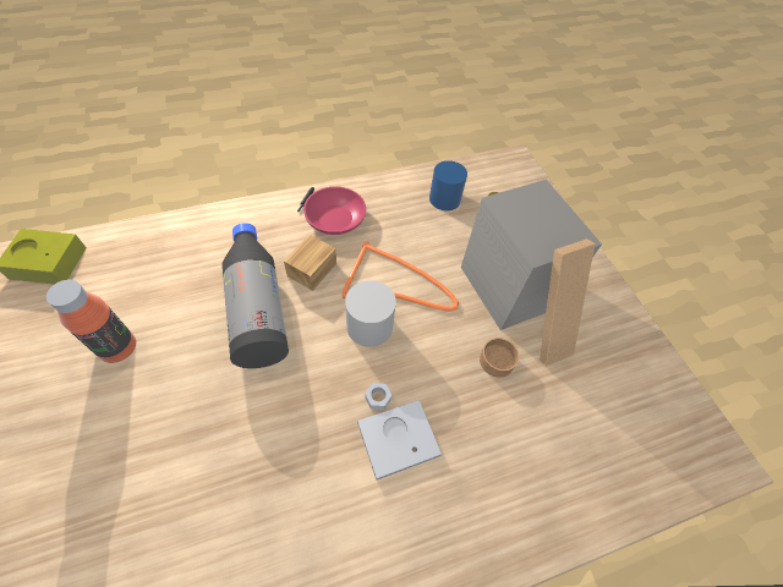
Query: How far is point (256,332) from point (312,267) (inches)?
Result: 4.8
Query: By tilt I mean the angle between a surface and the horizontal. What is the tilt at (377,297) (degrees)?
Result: 0
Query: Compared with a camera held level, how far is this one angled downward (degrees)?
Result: 56
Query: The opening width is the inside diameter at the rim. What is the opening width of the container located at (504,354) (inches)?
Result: 1.5
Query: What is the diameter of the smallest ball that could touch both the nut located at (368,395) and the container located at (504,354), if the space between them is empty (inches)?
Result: 4.5
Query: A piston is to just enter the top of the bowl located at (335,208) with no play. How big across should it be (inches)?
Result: 3.3
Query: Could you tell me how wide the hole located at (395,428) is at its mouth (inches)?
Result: 1.0
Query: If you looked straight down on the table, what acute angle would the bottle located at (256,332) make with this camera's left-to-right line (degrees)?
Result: 75
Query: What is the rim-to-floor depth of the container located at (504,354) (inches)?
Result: 0.6
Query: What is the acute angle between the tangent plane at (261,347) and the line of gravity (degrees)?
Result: 1
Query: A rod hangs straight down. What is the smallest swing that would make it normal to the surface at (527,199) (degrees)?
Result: 0
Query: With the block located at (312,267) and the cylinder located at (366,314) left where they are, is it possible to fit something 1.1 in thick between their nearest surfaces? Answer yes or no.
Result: Yes
